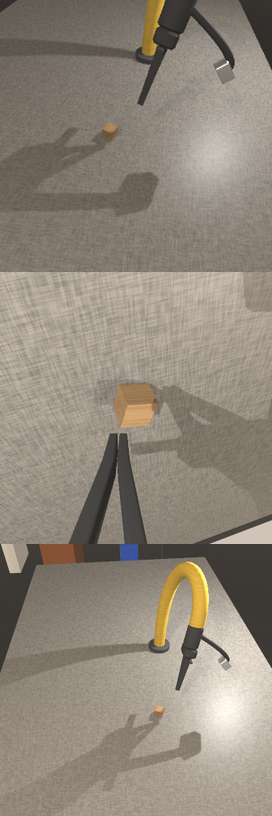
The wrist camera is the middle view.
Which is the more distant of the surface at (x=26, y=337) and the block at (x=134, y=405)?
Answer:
That would be the block at (x=134, y=405).
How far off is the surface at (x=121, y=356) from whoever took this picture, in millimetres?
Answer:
About 231 millimetres.
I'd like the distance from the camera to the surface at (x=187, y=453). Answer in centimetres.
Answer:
Approximately 38.4 centimetres.
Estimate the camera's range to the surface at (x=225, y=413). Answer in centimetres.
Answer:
That's 34.0 centimetres.
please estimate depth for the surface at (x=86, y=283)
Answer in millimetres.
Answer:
Looks like 181 millimetres.
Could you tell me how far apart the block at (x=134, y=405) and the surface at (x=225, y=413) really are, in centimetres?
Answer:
Roughly 14.5 centimetres in a straight line.
